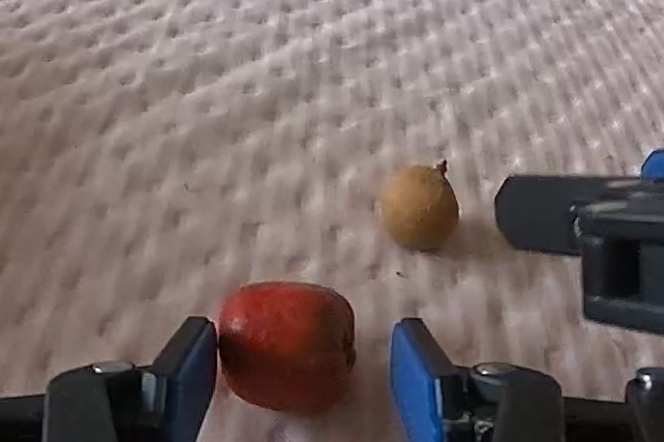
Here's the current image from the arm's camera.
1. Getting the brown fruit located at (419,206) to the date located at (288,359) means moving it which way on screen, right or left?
left
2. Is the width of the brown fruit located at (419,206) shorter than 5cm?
yes
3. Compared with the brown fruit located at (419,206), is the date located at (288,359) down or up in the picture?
down
